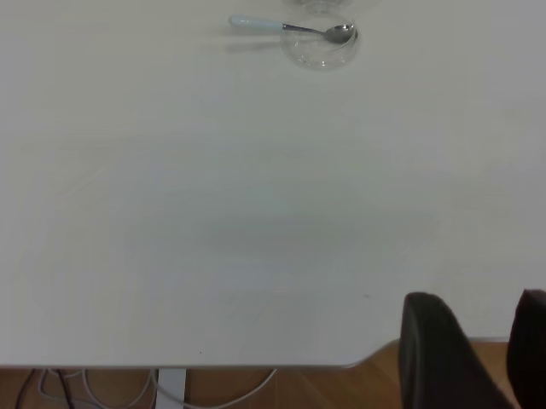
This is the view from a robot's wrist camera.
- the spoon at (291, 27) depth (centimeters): 61.5
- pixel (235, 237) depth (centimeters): 50.7
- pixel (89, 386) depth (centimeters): 139.5
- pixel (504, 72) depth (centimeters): 59.9
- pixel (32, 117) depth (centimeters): 55.5
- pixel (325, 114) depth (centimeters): 56.9
